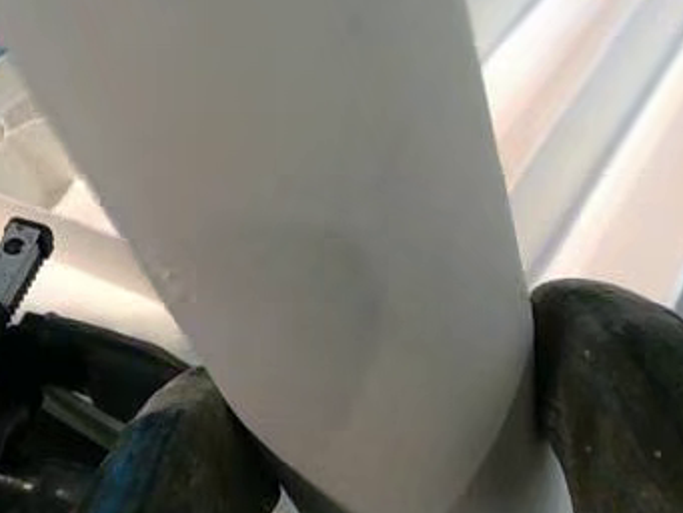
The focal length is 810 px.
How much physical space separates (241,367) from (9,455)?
15.5cm

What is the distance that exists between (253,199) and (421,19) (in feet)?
0.062

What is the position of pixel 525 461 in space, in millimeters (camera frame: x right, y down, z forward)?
(20, 22, 87)

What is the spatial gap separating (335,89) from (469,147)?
0.54 inches

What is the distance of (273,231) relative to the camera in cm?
6.4

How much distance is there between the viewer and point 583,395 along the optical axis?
0.076 meters

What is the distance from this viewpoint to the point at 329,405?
74 millimetres

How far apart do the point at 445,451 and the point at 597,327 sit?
0.019m

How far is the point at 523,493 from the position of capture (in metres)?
0.087

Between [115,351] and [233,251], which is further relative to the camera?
[115,351]

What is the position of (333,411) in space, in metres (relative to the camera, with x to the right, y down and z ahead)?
(-0.001, 0.014, 0.075)

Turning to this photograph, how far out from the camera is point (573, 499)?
3.13 inches

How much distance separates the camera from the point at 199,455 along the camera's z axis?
0.226 feet

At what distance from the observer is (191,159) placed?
2.41 inches

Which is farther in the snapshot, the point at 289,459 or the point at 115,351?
the point at 115,351

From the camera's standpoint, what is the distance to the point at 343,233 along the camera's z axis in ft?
0.213

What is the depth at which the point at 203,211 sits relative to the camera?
0.063m

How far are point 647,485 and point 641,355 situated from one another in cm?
1.2

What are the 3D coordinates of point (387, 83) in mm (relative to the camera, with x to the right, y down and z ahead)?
(3, -13, 62)
